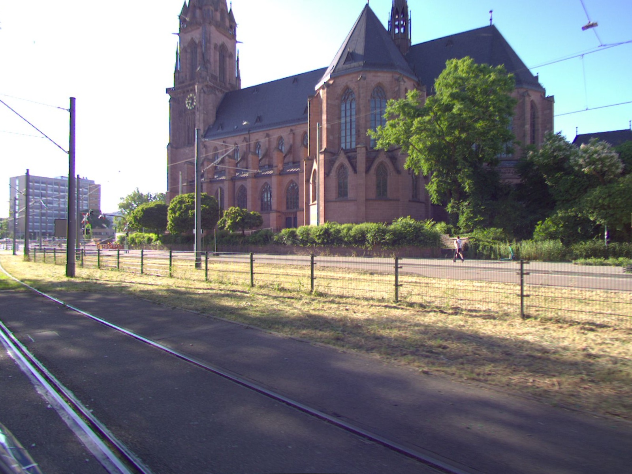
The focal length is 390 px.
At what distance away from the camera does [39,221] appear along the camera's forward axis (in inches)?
2605

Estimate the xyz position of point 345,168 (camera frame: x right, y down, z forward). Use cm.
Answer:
(329, -756, 4505)

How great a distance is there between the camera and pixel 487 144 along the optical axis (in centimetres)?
3189

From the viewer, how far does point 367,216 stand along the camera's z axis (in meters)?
36.0

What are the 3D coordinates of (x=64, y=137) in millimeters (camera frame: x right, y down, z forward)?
(-10758, -4147, 16703)

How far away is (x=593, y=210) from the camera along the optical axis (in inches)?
1079

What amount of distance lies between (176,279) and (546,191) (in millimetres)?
35010

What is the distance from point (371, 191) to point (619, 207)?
22661 millimetres

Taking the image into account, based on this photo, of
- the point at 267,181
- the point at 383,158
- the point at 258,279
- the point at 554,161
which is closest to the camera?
the point at 258,279

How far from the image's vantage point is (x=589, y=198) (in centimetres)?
2760

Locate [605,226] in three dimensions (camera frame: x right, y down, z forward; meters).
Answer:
(20.60, -0.75, 28.33)

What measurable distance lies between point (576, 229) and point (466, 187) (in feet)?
41.6

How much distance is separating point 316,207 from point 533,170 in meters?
22.9

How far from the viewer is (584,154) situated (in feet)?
87.4

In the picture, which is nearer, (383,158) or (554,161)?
(554,161)

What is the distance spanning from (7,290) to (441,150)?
3424 centimetres

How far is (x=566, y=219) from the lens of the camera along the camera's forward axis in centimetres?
2961

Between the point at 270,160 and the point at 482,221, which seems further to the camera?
the point at 270,160

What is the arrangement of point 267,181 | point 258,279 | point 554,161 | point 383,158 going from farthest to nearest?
point 267,181 → point 383,158 → point 554,161 → point 258,279

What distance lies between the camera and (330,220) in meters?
38.5

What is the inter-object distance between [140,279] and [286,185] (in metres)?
52.8

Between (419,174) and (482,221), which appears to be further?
(419,174)

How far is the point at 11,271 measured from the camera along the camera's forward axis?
12.1m
